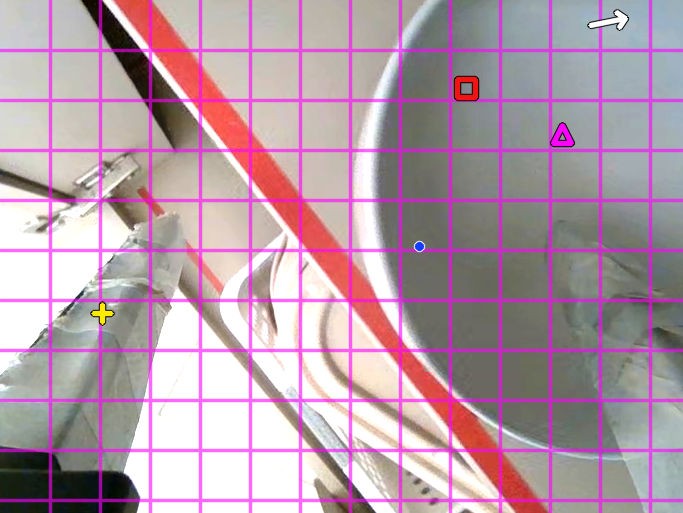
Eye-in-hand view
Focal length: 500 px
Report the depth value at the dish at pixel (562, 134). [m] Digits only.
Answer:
0.126
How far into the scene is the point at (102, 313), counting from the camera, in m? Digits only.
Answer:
0.091
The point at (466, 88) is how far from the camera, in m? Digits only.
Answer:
0.114
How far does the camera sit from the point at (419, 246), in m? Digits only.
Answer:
0.108
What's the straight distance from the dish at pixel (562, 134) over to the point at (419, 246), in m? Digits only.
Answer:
0.051
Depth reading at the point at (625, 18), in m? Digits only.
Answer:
0.117
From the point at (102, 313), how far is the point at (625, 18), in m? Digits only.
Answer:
0.131
